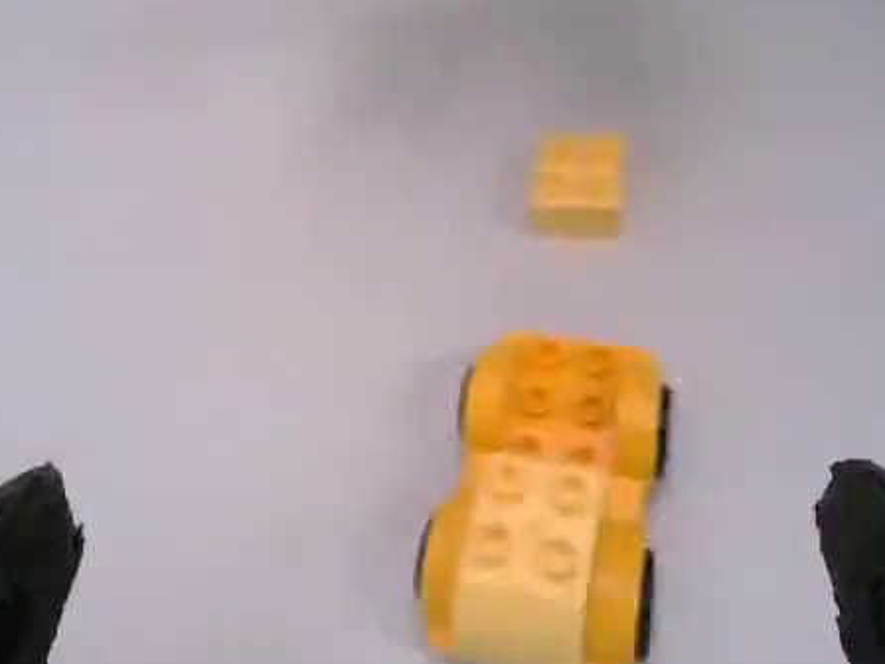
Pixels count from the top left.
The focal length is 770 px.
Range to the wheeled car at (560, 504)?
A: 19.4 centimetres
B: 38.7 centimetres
A
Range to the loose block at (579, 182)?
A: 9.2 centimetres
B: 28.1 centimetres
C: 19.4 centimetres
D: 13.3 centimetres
B
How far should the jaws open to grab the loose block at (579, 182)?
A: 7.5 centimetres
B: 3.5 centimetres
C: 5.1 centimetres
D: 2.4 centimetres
B
